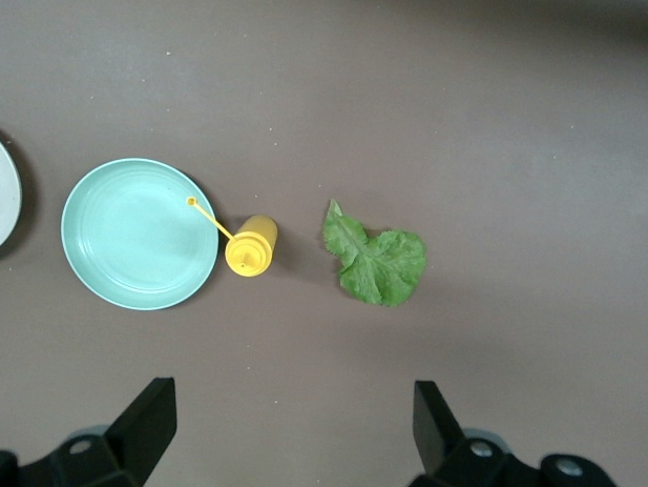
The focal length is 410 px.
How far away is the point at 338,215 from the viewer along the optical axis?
553mm

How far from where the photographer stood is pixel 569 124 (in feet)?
1.81

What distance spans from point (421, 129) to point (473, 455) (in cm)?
49.5

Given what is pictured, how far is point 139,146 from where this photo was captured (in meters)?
0.53

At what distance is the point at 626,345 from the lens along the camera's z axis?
2.030 feet

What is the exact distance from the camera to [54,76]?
1.658ft

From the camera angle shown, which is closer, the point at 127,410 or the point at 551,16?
the point at 127,410

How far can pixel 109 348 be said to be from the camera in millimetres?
576

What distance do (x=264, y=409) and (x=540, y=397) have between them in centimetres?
42.6

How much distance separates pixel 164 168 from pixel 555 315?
0.59 m

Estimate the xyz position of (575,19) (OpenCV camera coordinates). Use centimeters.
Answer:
(33.0, -29.4, 52.7)

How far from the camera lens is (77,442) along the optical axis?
0.11 meters

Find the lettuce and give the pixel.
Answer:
(377, 261)

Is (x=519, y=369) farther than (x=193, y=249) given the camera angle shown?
Yes

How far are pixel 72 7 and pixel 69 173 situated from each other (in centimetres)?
20.1

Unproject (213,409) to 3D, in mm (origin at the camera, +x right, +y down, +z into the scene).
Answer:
(-164, 246, 602)

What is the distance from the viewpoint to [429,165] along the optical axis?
552 millimetres

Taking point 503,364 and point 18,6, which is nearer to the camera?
point 18,6
